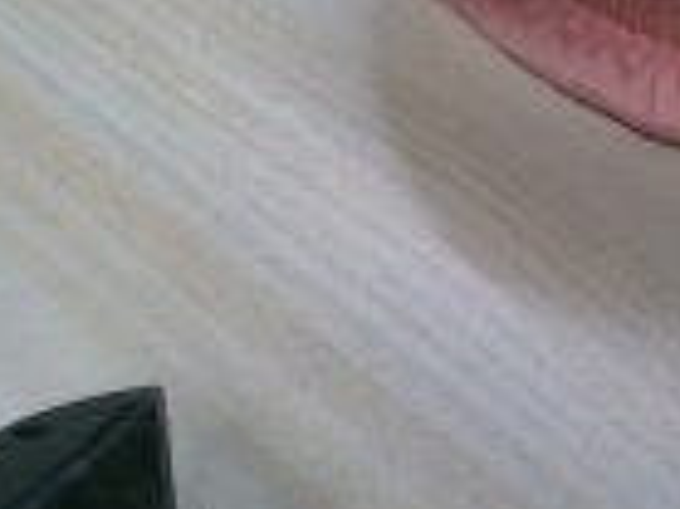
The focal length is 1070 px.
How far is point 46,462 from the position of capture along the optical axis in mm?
74

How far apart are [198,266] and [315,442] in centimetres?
2.5

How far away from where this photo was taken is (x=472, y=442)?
0.338ft

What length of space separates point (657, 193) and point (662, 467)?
3.2 cm

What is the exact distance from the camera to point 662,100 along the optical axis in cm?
11.5

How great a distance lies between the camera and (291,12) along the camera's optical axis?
138mm

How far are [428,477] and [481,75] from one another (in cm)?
5.0

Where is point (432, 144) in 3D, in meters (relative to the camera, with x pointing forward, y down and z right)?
(0.123, -0.012, 0.011)

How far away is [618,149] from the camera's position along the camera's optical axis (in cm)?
11.8

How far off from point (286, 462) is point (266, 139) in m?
0.040

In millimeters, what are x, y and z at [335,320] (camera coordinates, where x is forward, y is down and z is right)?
(113, 7, 0)

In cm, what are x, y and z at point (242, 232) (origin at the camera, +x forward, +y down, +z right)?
(12.1, -0.2, -1.0)

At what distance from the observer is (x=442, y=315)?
111 millimetres

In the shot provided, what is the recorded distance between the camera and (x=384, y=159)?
0.404 feet

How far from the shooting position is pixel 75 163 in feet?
0.429

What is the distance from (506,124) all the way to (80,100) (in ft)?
0.164

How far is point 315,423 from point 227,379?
0.035 feet

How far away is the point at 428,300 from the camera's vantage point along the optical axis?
0.112 meters
